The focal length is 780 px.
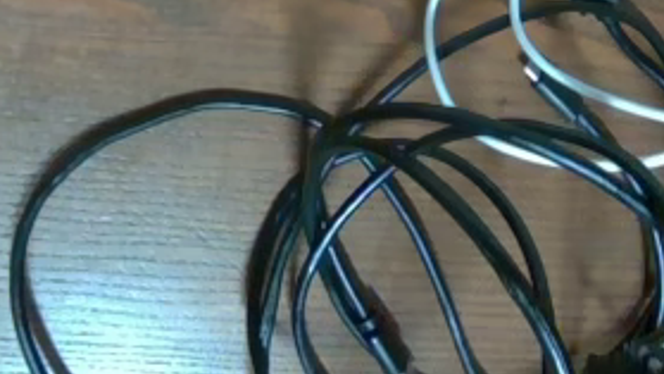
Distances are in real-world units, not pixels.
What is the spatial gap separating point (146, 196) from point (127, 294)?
3.4 centimetres

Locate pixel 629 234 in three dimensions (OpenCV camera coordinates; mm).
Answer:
(113, 17, 315)

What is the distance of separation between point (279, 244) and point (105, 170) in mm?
64

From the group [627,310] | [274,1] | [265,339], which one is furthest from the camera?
[627,310]

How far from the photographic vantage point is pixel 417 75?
0.888 feet

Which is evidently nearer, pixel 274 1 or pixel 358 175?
pixel 274 1

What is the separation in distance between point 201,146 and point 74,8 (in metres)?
0.061

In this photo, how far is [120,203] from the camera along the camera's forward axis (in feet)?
0.825

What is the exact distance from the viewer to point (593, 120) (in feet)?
0.968

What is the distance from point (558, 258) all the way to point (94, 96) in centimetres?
18.3

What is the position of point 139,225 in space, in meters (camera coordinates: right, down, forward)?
(-0.065, 0.013, 0.255)

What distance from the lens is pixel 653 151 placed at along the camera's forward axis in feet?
1.019

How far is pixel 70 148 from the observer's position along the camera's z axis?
242 mm

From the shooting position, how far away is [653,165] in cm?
30.8

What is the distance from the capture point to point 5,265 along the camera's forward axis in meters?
0.244

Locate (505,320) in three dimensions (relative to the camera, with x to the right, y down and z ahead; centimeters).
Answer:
(6.4, 5.0, 30.7)

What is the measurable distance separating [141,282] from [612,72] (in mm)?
188

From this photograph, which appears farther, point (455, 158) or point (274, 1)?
point (455, 158)

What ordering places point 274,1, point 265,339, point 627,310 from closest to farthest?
point 274,1, point 265,339, point 627,310

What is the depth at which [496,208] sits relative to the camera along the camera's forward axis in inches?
11.58

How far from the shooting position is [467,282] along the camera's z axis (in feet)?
0.978

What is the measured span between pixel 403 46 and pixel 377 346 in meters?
0.106

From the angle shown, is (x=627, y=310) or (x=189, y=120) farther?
(x=627, y=310)
